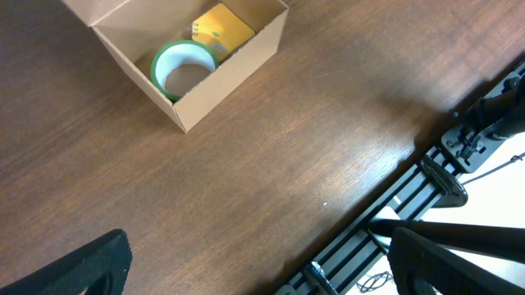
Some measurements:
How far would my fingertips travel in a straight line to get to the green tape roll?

33.8 cm.

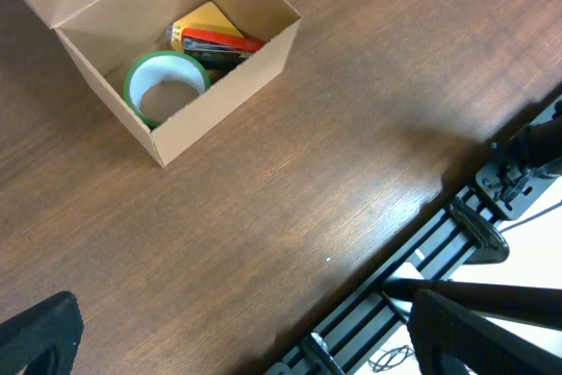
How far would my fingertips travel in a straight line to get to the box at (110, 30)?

35.1 cm.

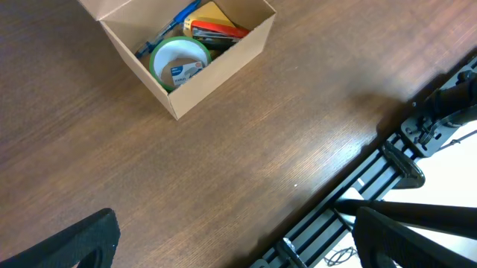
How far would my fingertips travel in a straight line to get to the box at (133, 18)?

34.1 cm.

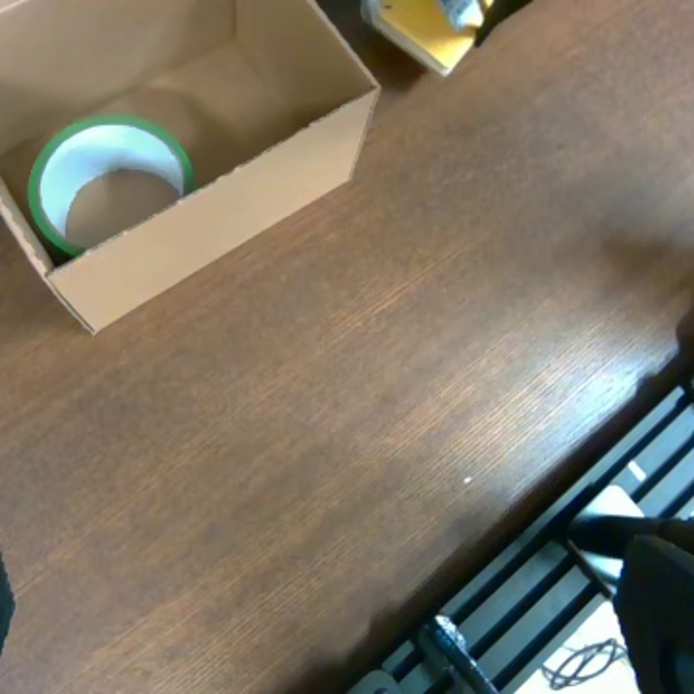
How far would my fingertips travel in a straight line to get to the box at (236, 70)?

40.3 cm.

